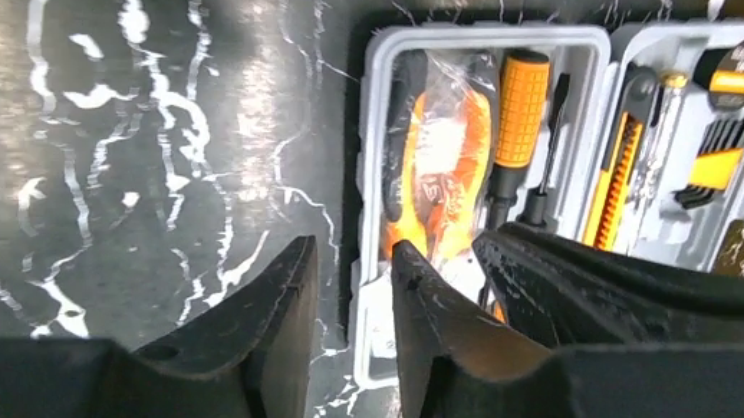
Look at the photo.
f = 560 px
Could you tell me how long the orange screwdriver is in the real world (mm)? 82 mm
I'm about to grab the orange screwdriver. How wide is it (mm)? 18 mm
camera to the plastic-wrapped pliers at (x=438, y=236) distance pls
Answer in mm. 280 mm
